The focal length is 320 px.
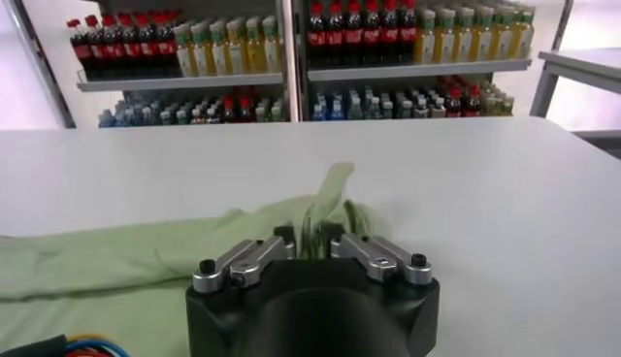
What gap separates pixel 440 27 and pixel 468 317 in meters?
1.244

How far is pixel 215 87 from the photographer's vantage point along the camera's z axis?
152.8 cm

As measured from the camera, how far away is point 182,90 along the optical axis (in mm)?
1555

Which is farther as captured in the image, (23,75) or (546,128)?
(23,75)

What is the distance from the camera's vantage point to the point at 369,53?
1270 millimetres

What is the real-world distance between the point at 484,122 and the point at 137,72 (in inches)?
52.90

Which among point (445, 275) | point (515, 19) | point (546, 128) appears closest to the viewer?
point (445, 275)

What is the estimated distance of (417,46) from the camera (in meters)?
1.238

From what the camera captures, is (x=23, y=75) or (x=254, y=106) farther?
(x=23, y=75)

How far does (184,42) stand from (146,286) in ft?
4.084

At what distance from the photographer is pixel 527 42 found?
1183 millimetres

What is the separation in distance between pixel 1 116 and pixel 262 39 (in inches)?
75.83

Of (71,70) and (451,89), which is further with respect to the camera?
(71,70)

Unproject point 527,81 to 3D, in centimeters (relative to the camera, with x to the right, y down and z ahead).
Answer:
(111.3, -51.5, 164.2)

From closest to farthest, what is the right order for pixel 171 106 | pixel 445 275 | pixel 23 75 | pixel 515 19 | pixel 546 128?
pixel 445 275
pixel 546 128
pixel 515 19
pixel 171 106
pixel 23 75

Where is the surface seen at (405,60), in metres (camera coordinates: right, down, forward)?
(0.366, -0.479, 1.272)

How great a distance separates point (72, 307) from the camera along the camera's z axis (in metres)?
0.250

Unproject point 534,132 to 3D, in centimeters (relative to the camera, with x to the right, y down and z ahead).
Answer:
(33.6, -7.2, 48.1)

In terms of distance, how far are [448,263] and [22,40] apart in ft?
8.092

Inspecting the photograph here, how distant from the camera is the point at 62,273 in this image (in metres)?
0.270

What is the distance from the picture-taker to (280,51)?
1.279 metres

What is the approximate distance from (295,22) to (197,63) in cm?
44.9

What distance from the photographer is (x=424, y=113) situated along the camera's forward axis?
130.5 centimetres
